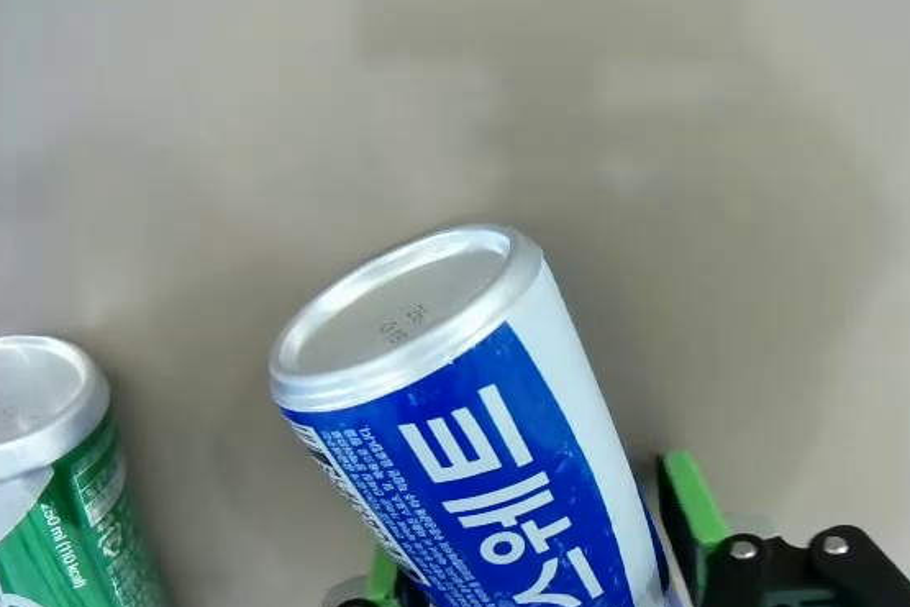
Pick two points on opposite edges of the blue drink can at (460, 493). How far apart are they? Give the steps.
Actual size ≈ 4.5 cm
Endpoints: (373, 529), (616, 431)
Apparent size = sqrt((616 - 373)^2 + (529 - 431)^2) = 262 px
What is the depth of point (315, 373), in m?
0.080
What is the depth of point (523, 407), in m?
0.083
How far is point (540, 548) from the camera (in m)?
0.095
